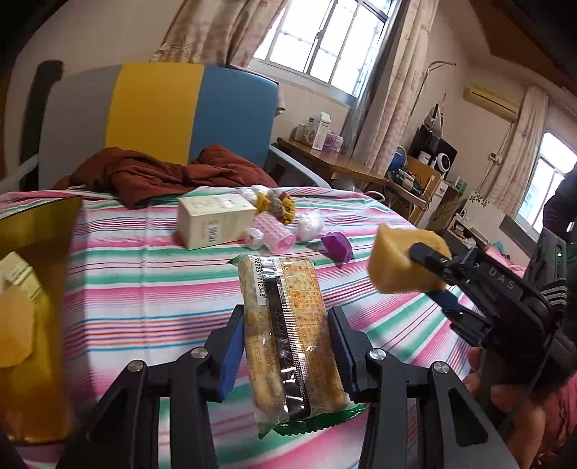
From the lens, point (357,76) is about 130 cm away.
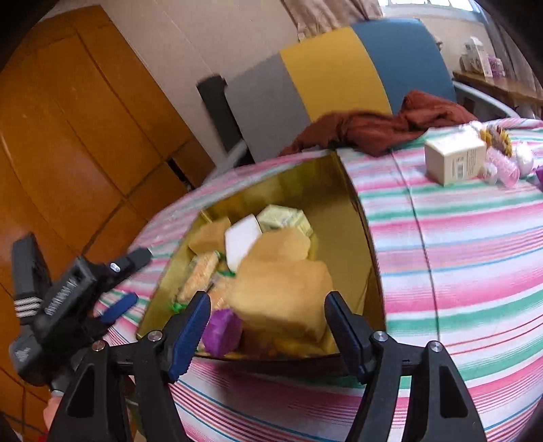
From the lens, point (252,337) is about 19 cm away.
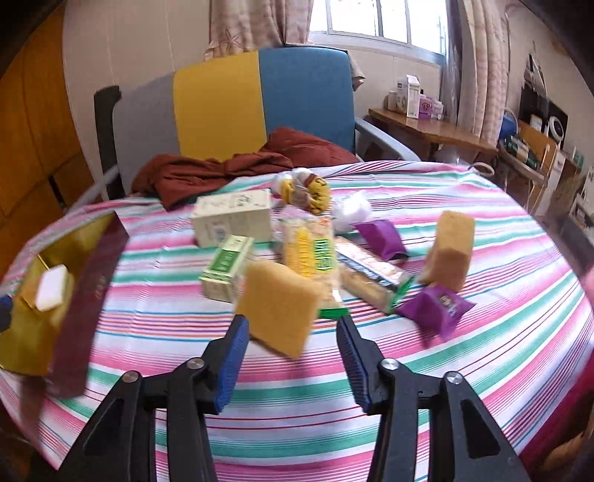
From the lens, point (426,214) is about 31 cm away.
